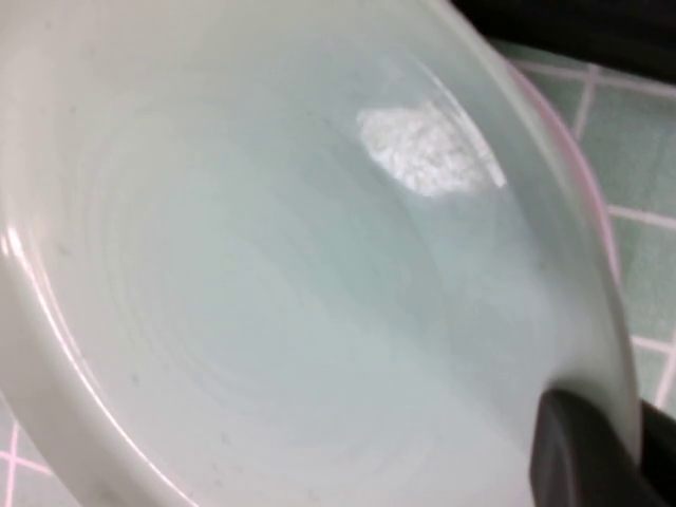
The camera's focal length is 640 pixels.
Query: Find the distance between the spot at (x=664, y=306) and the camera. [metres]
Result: Roughly 0.227 m.
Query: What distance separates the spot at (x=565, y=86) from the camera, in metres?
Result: Roughly 0.227 m.
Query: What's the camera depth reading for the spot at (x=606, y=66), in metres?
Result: Roughly 0.223 m.
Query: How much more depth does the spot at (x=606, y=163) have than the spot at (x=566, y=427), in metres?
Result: Roughly 0.128 m.
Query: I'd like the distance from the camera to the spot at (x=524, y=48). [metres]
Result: Roughly 0.229 m.
